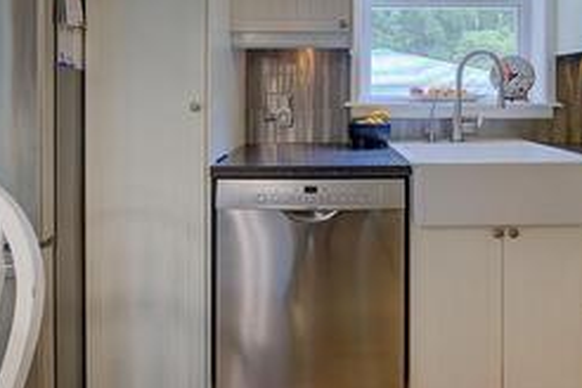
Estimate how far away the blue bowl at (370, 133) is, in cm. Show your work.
Opposite edges: (348, 135), (390, 135)
Real size ≈ 16.1 cm
Apparent size = 390 − 348 = 42 px
Focal length ≈ 660 px
Distance = focal length × real size / apparent size = 660 × 16.1 / 42 = 253.0 cm
